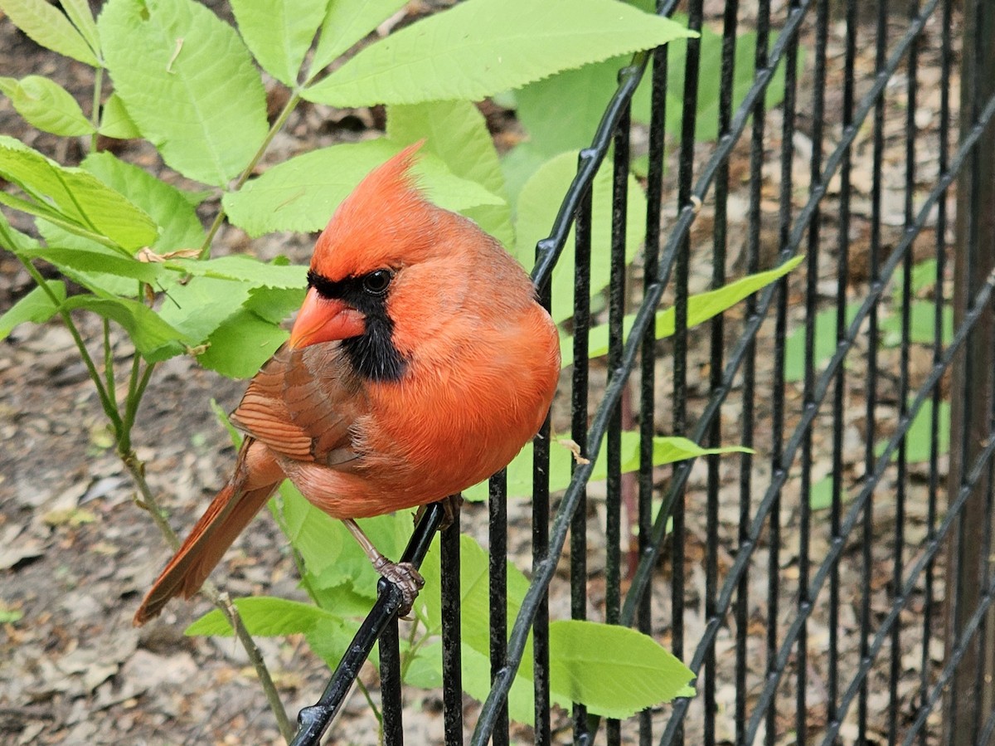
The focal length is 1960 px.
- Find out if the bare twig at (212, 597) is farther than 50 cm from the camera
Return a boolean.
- true
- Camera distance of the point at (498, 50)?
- 65.8 cm
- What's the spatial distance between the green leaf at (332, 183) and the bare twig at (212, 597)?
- 15.7 cm
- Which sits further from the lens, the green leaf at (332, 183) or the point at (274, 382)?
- the point at (274, 382)
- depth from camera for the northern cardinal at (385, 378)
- 74.1 cm
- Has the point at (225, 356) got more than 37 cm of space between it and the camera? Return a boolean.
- true
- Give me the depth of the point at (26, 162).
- 61.7 cm
